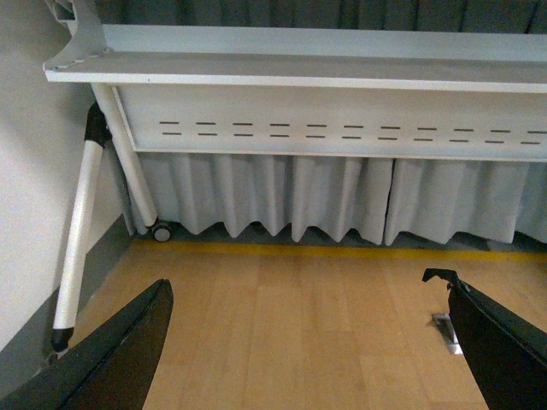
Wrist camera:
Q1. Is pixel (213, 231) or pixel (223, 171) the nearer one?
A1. Pixel (223, 171) is closer to the camera.

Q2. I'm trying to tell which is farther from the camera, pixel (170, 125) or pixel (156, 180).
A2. Probably pixel (156, 180).

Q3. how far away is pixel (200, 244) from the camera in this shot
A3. 101.2cm or so.

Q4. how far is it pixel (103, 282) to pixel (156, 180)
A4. approx 30.0cm

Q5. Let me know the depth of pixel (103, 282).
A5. Roughly 87.5cm from the viewpoint.

